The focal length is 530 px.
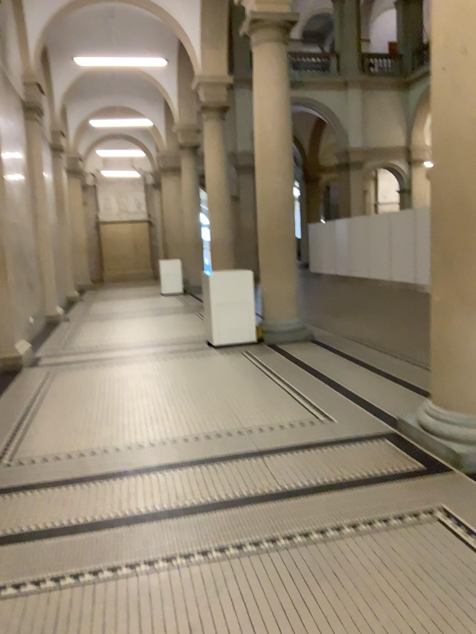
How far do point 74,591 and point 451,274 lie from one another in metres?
2.53

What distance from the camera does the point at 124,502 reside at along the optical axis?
2926 mm

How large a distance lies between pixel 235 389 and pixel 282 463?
161cm

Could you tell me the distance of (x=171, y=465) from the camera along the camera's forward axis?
3.39m

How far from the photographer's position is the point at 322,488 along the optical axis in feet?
9.69

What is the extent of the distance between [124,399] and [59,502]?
1.83m

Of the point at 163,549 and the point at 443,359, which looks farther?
the point at 443,359

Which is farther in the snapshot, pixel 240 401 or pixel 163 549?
pixel 240 401

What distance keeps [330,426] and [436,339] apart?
3.47ft

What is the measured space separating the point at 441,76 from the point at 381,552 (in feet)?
8.69

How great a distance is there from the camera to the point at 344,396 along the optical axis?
14.7 ft

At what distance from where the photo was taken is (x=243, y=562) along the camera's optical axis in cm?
231

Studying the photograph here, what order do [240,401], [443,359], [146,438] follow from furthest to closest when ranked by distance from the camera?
1. [240,401]
2. [146,438]
3. [443,359]

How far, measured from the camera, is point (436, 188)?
3.16 m

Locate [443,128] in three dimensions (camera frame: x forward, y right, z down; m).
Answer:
(3.11, 1.20, -1.09)

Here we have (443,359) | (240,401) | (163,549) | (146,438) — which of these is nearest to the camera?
(163,549)

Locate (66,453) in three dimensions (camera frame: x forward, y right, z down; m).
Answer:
(3.72, -1.20, 0.97)

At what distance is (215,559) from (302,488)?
0.78 metres

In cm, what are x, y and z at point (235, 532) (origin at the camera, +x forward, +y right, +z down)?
(255, -2, 104)

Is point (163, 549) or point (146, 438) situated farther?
point (146, 438)

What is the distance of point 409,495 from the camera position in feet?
9.25

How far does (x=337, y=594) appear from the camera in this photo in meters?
2.07

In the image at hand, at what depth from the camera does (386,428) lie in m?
3.78
